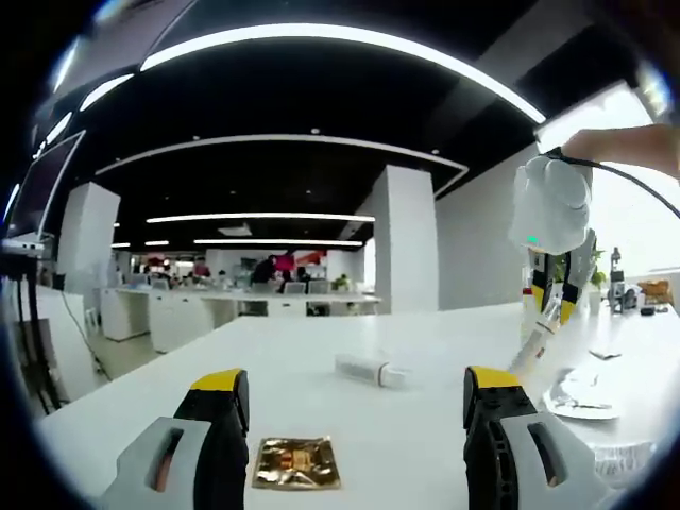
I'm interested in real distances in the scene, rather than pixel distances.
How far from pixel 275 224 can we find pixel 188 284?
2.459 m

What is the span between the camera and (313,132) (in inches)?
87.17

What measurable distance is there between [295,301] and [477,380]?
2.347m

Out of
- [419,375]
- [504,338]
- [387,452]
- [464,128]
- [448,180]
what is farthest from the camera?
[448,180]

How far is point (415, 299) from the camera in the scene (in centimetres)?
283.2

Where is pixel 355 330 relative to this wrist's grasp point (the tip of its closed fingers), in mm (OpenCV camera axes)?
(17, 150, 576)

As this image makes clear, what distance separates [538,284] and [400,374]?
223 millimetres

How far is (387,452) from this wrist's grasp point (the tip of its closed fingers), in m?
0.116

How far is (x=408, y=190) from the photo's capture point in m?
2.948

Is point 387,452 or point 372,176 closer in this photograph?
point 387,452

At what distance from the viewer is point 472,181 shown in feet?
9.796

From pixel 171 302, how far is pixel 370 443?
283.0 centimetres

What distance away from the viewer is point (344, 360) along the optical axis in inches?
13.37

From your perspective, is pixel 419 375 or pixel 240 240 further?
pixel 240 240

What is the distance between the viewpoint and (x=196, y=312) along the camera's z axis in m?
2.085

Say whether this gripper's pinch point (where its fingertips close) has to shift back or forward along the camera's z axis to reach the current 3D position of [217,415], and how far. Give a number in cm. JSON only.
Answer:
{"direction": "back", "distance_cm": 6.6}

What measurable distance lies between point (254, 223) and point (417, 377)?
5.251m

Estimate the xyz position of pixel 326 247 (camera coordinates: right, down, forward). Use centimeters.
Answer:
(-55.8, -48.4, 519.7)

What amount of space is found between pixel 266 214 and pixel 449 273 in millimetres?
3812

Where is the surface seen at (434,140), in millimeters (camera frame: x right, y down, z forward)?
(1068, -1633, 2423)

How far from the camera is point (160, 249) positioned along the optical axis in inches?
172.05

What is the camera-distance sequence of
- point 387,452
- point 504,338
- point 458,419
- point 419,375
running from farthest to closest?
1. point 504,338
2. point 419,375
3. point 458,419
4. point 387,452

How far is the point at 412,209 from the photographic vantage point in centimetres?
293.1

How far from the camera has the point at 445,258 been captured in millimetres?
3822

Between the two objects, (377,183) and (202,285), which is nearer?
(377,183)

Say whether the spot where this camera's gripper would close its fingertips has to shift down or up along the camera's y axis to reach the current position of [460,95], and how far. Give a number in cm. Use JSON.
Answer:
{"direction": "up", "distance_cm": 179.7}

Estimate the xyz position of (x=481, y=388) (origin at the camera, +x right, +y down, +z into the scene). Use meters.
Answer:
(0.058, 0.053, 0.076)
